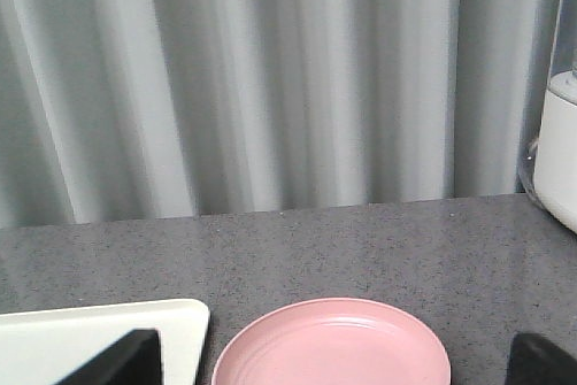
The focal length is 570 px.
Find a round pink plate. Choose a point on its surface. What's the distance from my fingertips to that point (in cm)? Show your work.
Where the fingertips would meet: at (339, 374), depth: about 12.0 cm
Round pink plate: at (328, 383), depth: about 48.8 cm
Forward = object depth - fingertip depth = 48.8 - 12.0 = 36.8 cm
Right of the fingertips: about -0.9 cm
Down from the fingertips: about 9.9 cm
Straight-line distance = sqrt(forward^2 + right^2 + down^2) = sqrt(36.8^2 + (-0.9)^2 + 9.9^2) = 38.1 cm
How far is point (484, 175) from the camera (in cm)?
85.6
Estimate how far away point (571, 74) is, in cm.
68.9
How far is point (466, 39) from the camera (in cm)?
76.3
